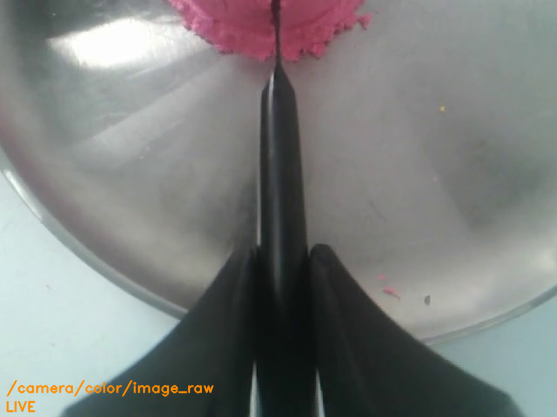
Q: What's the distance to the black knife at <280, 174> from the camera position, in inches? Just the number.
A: 4.7
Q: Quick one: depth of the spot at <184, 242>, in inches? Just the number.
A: 6.0
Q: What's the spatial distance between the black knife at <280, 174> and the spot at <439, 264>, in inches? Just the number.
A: 3.1
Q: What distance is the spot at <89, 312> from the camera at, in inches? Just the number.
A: 6.4
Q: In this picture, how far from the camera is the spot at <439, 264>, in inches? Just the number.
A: 6.3
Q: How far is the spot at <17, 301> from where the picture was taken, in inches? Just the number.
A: 6.4
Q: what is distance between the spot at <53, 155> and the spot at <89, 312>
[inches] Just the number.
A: 2.4
